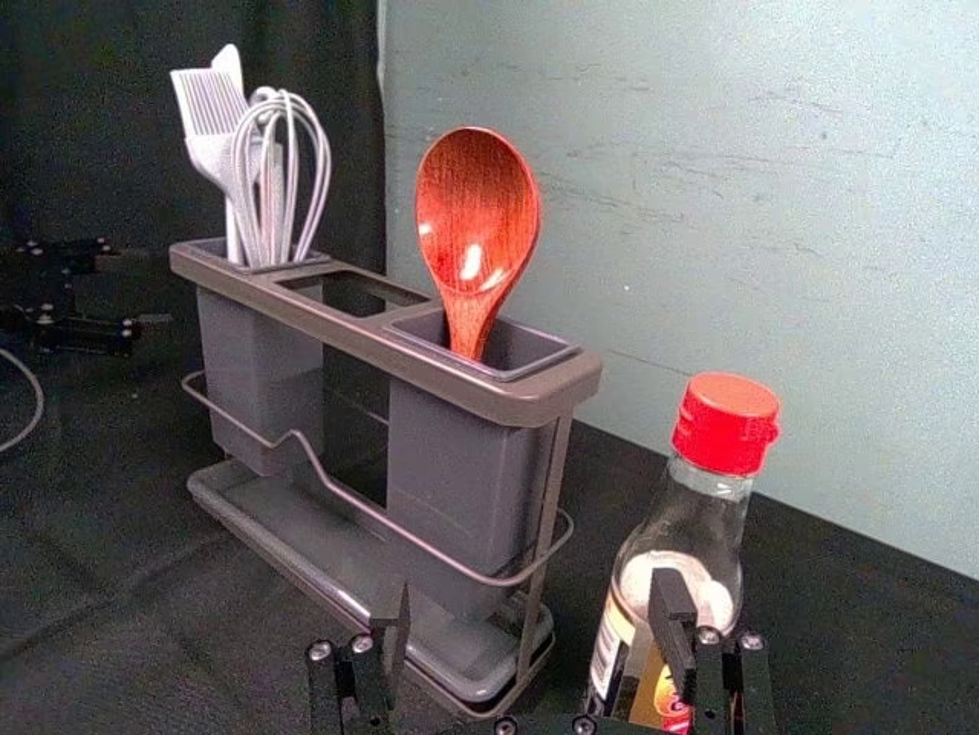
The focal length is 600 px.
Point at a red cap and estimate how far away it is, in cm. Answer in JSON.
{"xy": [725, 429], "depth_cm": 18.3}
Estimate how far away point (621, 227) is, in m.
0.762
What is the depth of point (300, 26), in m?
0.822
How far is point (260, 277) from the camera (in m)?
0.279
